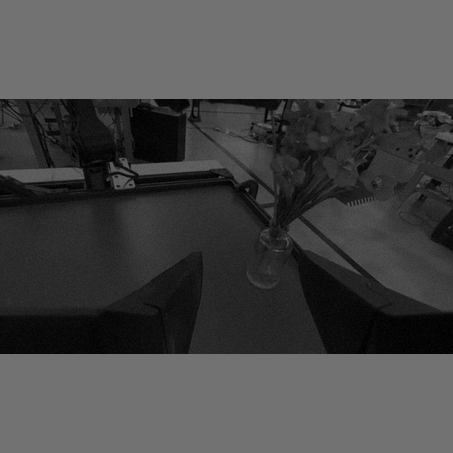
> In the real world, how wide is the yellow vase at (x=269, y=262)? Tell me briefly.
Around 2.4 inches across.
